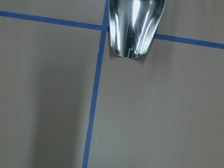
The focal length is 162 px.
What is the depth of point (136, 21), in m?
0.294
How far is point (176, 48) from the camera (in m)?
0.322
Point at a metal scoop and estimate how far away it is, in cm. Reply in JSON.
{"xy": [134, 24], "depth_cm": 29.5}
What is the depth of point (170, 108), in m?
0.328
